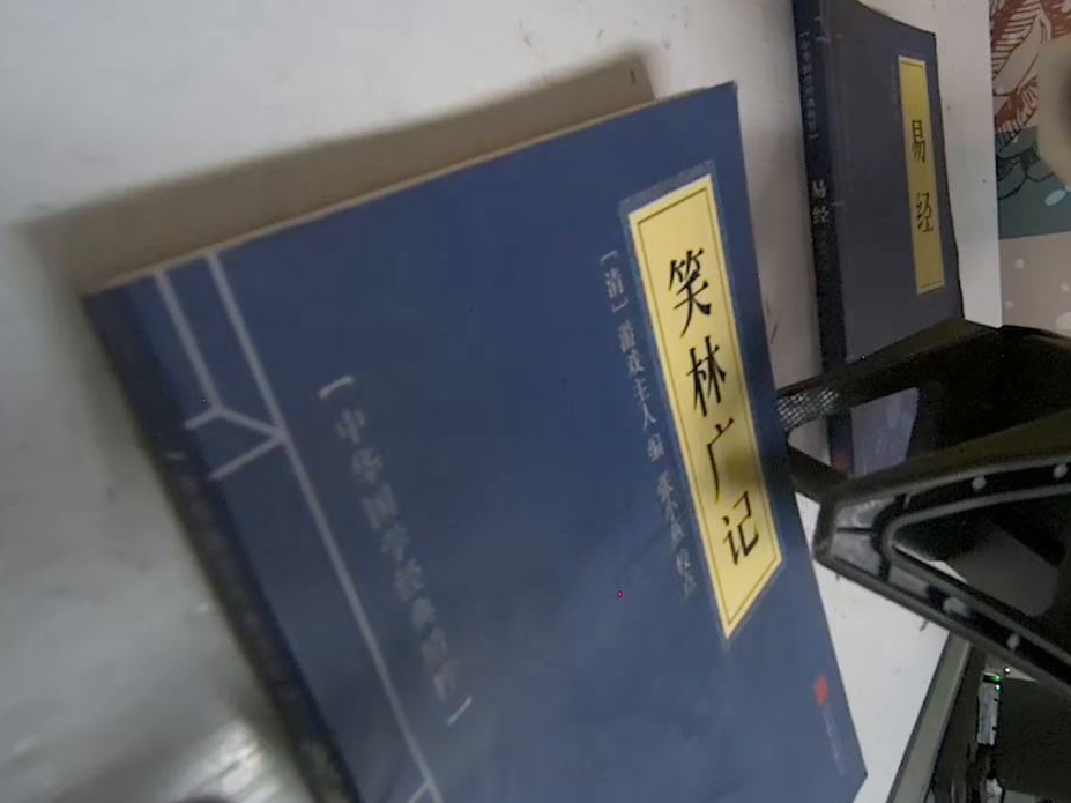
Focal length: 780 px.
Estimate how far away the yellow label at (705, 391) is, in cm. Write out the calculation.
Real size ~ 8.8 cm
Edge pixels: (669, 193), (747, 613)
Apparent size = sqrt((747 - 669)**2 + (613 - 193)**2) = 427 px
Distance = focal length * real size / apparent size = 780 * 8.8 / 427 = 16.1 cm
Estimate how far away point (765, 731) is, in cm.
18.2
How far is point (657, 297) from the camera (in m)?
0.148
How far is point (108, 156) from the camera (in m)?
0.081
